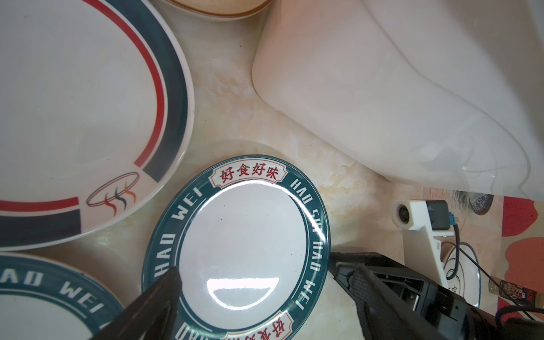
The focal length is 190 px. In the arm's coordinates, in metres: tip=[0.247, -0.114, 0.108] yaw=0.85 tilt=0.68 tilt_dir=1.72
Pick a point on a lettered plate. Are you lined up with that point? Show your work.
Lettered plate: at (235, 247)
Spot straight below the gripper: (222, 226)
Error right in the picture ≈ 0.013 m
Error up in the picture ≈ -0.021 m
Picture right, in the arm's axes = (cos(yaw), sin(yaw)) = (cos(0.85), sin(0.85)) = (0.660, 0.751)
Picture up, in the arm's axes = (-sin(yaw), cos(yaw)) = (-0.751, 0.660)
Move = error right × picture right + error up × picture up = 0.013 × (0.660, 0.751) + (-0.021) × (-0.751, 0.660) = (0.024, -0.004) m
Target = tip + move = (0.247, -0.114) + (0.024, -0.004) = (0.271, -0.118) m
Distance to move = √(0.024² + (-0.004)²) = 0.024 m
Lined up (within 0.02 m)? 0.024 ≥ 0.02, so no
